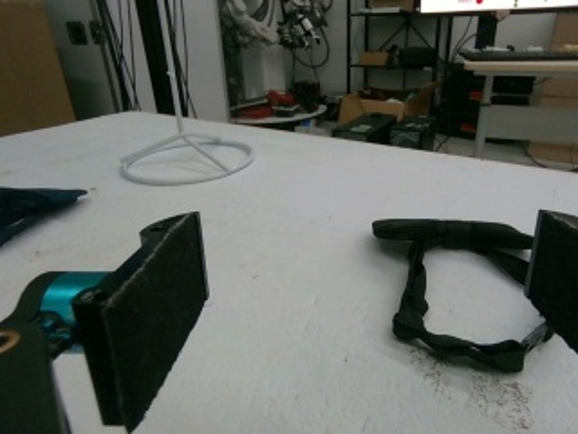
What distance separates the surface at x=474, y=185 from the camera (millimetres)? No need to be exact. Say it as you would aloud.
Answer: three hundred thirty-six millimetres
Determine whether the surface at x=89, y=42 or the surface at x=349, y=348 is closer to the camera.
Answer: the surface at x=349, y=348
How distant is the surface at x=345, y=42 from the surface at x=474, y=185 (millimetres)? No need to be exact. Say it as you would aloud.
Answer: three thousand fifty-one millimetres
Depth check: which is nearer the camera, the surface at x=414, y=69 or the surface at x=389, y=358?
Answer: the surface at x=389, y=358
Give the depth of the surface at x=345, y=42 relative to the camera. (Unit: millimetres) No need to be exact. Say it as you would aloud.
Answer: three thousand fifty-eight millimetres
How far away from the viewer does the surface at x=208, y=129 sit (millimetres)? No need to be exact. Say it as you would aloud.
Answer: five hundred seventy-three millimetres
